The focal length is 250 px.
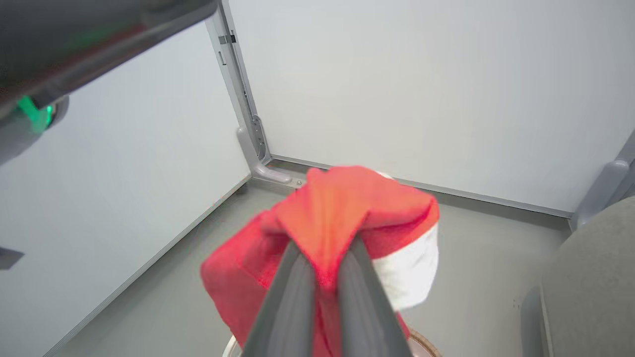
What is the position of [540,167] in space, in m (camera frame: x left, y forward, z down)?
(-0.551, 0.582, -0.020)

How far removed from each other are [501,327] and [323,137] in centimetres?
66.8

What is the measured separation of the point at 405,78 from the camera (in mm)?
605

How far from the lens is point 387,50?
1.913ft

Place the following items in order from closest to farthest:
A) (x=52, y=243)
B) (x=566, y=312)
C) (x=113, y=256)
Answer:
(x=566, y=312) → (x=52, y=243) → (x=113, y=256)

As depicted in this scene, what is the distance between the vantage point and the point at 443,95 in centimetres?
58.9

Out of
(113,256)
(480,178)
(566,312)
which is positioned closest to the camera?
(566,312)

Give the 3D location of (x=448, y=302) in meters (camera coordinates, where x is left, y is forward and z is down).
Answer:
(-0.294, 0.536, 0.285)

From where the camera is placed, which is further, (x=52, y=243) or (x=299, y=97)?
(x=299, y=97)

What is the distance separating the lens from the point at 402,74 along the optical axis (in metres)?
0.603

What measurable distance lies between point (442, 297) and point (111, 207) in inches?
30.45

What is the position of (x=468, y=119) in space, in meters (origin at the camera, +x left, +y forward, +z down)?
(-0.374, 0.595, -0.140)

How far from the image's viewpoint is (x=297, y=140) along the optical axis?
2.932 feet

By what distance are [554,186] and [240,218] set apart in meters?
0.907

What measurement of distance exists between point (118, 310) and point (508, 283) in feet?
3.174

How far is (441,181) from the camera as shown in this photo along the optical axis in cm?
72.8

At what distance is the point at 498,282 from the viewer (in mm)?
554

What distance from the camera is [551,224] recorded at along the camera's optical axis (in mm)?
659

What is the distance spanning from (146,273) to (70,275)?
0.219m

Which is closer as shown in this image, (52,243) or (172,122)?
(52,243)

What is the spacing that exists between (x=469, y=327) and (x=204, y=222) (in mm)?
808

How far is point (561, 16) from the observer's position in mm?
410
